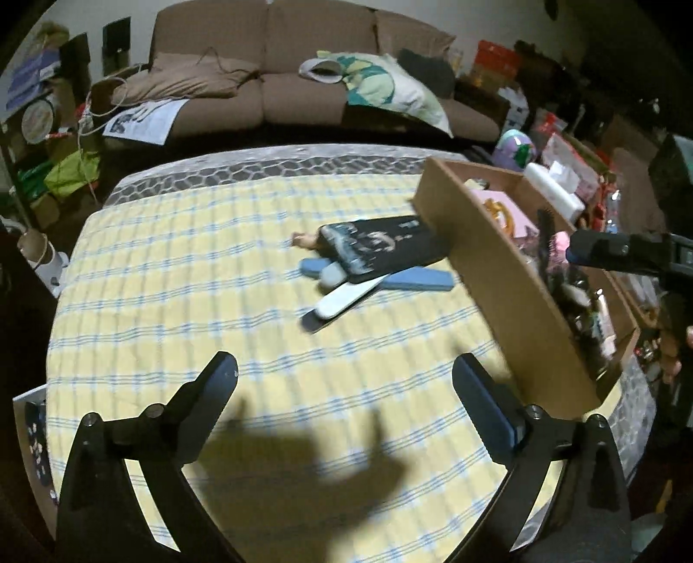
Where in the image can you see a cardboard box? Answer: (489,277)
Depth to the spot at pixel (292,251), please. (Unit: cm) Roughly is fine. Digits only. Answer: 29
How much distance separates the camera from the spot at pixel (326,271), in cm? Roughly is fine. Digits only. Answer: 25
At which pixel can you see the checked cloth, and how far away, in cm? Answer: (217,268), 26 centimetres
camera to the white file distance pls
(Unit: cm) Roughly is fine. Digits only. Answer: 24
